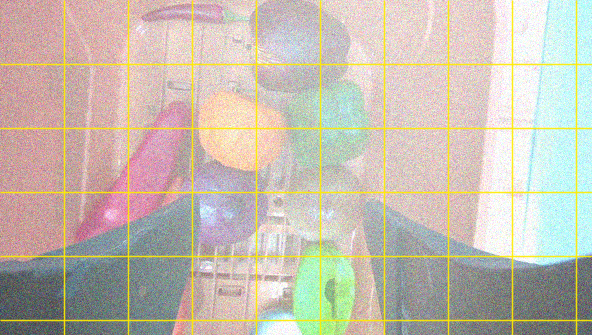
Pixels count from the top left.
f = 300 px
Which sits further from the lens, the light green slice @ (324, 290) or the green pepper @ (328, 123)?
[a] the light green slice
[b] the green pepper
a
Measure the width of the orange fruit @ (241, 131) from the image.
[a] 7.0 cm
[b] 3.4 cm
a
